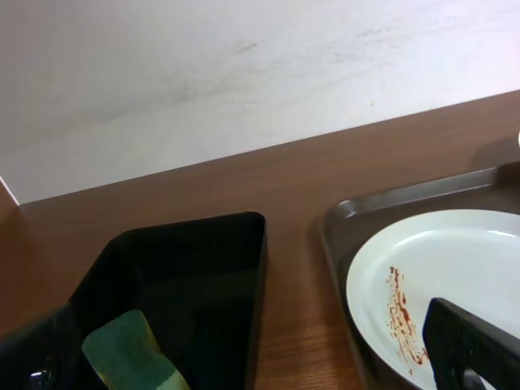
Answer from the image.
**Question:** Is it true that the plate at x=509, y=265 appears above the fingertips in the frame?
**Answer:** yes

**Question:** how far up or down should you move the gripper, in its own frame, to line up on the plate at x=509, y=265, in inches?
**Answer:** 4.1 down

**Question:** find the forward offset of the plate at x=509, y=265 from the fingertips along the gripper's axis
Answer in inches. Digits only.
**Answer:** 6.3

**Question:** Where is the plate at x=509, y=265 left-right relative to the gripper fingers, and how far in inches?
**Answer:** 8.2 right

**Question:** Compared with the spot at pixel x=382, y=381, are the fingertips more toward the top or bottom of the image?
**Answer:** top

